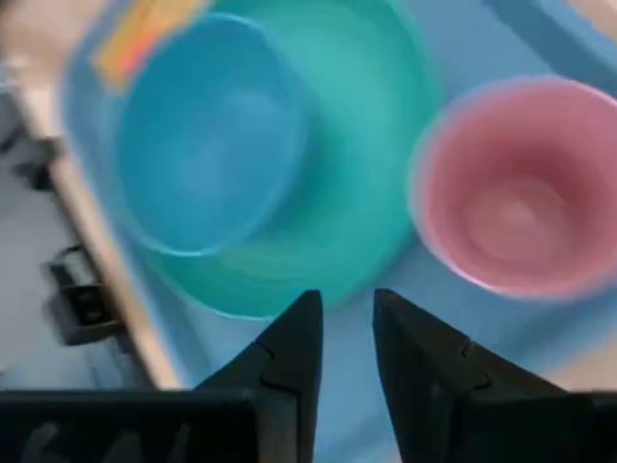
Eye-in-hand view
Q1. Which one is farther, camera-wise: the spot at pixel (330,54) or the spot at pixel (124,28)?
A1. spot at pixel (124,28)

Q2. The spot at pixel (107,27) is how far from the spot at pixel (109,26) in mm?
A2. 3

Q3. Is the spot at pixel (341,134) further away from the camera than the spot at pixel (107,27)?
A3. no

